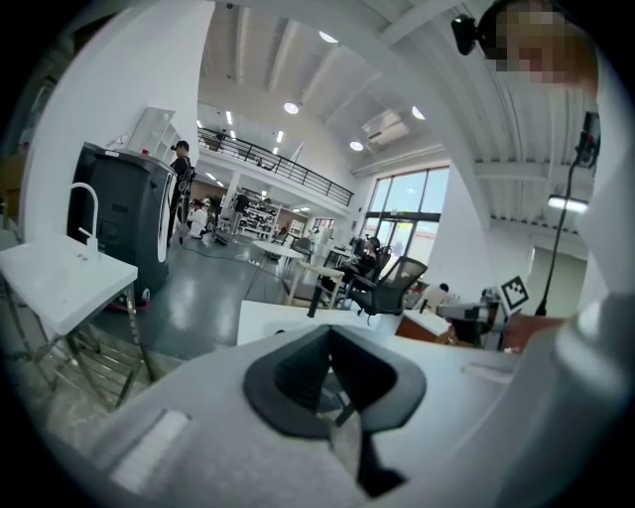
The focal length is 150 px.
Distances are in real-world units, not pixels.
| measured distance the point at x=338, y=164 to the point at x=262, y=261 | 5.8 m |
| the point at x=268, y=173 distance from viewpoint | 5.1 m |
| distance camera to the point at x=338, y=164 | 6.4 m |
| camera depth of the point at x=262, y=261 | 3.0 m |
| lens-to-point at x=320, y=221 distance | 7.4 m |
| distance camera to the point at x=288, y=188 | 5.6 m |
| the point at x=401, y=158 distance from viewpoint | 4.5 m |
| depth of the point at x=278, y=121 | 5.0 m |
